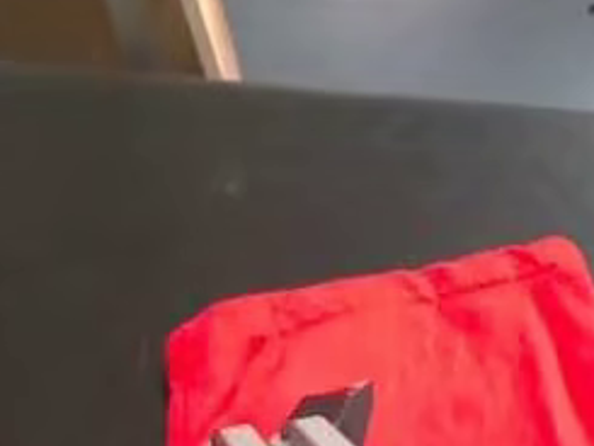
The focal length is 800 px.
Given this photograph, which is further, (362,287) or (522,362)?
(362,287)

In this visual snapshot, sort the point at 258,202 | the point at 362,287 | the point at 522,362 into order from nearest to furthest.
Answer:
the point at 522,362 < the point at 362,287 < the point at 258,202

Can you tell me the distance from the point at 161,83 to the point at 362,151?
0.127 meters

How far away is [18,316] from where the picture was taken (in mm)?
314

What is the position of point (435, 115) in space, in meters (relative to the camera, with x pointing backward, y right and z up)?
(-0.364, 0.064, 0.050)

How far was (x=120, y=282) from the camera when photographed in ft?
1.041

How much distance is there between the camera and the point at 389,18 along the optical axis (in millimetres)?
2261

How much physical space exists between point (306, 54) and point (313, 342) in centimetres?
195.8

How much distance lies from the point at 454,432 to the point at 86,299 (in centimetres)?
14.4

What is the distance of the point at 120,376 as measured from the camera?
0.925ft

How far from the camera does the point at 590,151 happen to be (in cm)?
32.4

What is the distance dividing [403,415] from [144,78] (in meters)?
0.244

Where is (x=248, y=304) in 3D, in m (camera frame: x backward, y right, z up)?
(-0.281, -0.015, -0.027)

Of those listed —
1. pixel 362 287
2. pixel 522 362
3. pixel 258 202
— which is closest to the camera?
pixel 522 362

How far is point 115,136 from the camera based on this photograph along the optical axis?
39.5cm

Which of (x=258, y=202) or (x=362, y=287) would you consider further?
(x=258, y=202)

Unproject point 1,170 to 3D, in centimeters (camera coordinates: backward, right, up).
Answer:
(-38.8, -12.5, 2.3)

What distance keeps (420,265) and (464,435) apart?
67mm

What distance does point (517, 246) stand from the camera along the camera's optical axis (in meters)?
0.290

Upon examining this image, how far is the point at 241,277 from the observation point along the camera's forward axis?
30.7 centimetres

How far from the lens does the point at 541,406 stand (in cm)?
23.5

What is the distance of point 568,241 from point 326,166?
0.366ft
